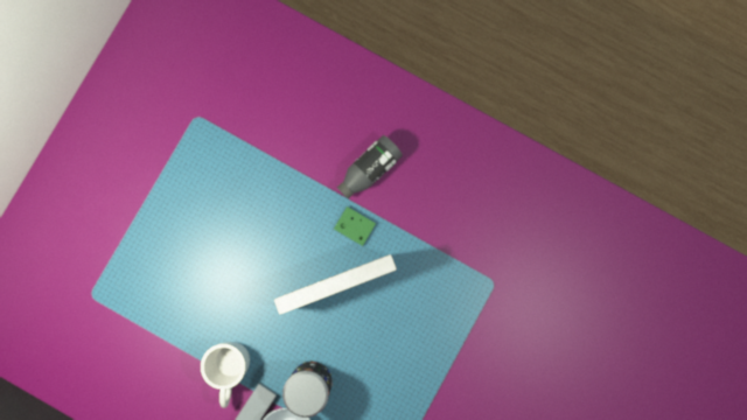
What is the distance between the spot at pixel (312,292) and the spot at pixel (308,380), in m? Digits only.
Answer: 0.144
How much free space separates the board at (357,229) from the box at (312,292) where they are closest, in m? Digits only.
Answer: 0.032
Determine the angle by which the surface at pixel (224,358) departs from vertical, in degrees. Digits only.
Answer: 89
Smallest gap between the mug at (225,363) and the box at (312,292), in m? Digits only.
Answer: 0.101
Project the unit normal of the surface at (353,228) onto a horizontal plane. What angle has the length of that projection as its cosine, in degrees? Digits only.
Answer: 89
